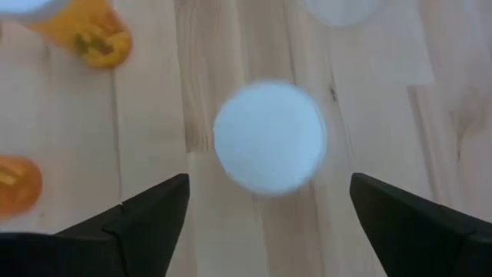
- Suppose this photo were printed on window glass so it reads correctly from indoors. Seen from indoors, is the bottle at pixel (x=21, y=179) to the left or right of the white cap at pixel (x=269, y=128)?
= left
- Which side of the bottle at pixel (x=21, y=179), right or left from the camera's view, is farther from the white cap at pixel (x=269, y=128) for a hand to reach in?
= left
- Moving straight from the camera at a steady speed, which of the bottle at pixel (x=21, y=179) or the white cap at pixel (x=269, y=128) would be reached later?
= the bottle
